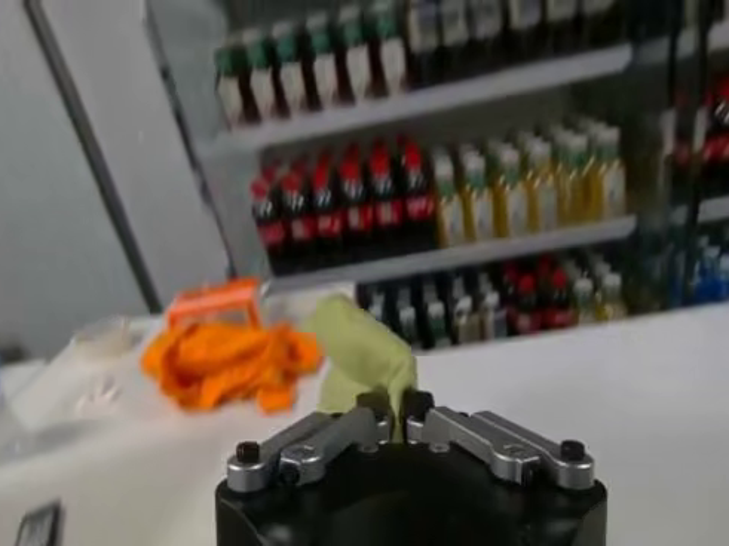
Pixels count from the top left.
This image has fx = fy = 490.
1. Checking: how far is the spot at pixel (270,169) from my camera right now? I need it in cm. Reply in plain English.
The spot at pixel (270,169) appears at a camera distance of 123.1cm.
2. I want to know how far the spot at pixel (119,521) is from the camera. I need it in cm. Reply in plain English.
The estimated depth of the spot at pixel (119,521) from the camera is 52.1cm.
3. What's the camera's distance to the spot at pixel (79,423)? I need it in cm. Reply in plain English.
From the viewpoint of this photo, the spot at pixel (79,423) is 70.7cm away.
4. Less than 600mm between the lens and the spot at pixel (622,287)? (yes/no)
no
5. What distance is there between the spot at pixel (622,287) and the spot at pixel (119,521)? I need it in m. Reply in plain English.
As the crow flies, the spot at pixel (622,287) to the spot at pixel (119,521) is 1.143m.
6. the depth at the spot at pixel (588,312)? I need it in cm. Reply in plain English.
The spot at pixel (588,312) sits 118.4cm from the camera.
